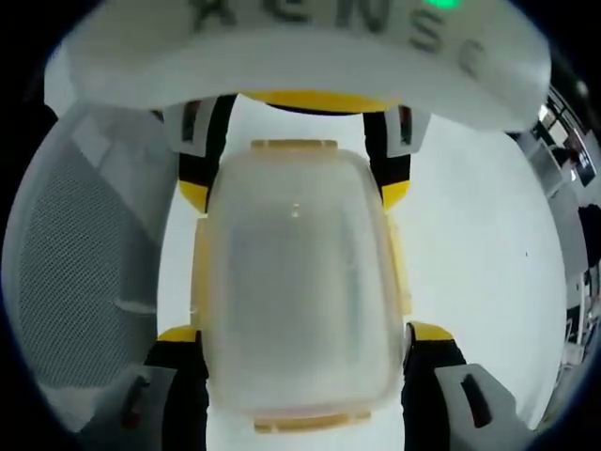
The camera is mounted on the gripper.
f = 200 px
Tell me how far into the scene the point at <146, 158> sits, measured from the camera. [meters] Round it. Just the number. 0.18
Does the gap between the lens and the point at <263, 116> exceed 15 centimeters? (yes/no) yes
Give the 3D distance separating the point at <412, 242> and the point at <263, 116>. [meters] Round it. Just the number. 0.26
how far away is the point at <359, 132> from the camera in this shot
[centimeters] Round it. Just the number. 25
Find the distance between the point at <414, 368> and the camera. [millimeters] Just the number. 63
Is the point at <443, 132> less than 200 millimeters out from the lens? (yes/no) no
